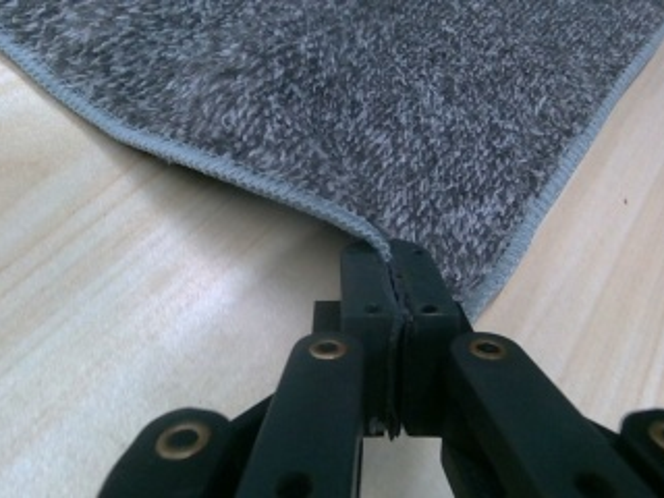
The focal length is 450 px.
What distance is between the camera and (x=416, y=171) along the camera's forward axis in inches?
4.77

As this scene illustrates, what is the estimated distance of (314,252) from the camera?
0.103 meters

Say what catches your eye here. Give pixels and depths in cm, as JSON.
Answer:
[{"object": "cloth", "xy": [366, 94], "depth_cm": 13.4}]

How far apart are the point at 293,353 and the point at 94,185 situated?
0.249 ft

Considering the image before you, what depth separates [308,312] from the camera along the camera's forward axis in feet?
0.364

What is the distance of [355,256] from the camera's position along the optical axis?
94mm

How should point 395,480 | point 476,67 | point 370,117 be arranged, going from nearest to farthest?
point 395,480 → point 370,117 → point 476,67

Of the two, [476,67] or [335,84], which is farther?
[476,67]

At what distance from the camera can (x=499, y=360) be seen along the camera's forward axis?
0.066m

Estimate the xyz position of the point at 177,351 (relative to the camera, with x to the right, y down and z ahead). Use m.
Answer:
(-0.034, 0.023, 0.101)

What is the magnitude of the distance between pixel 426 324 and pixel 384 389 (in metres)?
0.014

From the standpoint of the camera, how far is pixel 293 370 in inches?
2.56

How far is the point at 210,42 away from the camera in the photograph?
12.9 centimetres

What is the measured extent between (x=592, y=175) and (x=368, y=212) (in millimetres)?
98

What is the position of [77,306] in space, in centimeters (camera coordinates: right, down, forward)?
(-5.6, 1.3, 10.0)

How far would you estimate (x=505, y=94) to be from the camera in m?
0.157

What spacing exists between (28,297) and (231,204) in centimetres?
4.8

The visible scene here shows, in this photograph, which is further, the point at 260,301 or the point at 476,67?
the point at 476,67
